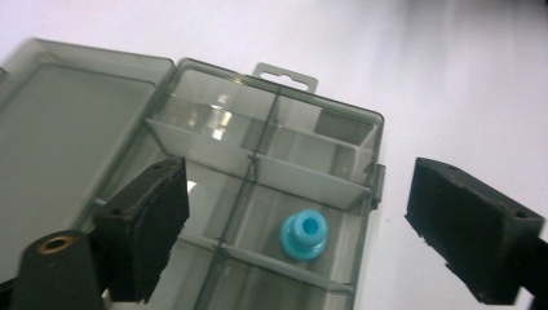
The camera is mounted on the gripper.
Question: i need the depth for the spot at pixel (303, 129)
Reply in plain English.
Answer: The estimated depth of the spot at pixel (303, 129) from the camera is 20 centimeters.

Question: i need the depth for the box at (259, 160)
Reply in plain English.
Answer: The estimated depth of the box at (259, 160) from the camera is 15 centimeters.

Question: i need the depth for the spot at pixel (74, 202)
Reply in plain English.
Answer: The estimated depth of the spot at pixel (74, 202) from the camera is 17 centimeters.

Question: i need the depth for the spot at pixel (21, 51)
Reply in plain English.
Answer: The estimated depth of the spot at pixel (21, 51) from the camera is 22 centimeters.

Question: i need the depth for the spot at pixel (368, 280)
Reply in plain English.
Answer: The estimated depth of the spot at pixel (368, 280) from the camera is 17 centimeters.

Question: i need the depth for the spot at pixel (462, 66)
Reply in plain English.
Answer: The estimated depth of the spot at pixel (462, 66) from the camera is 25 centimeters.

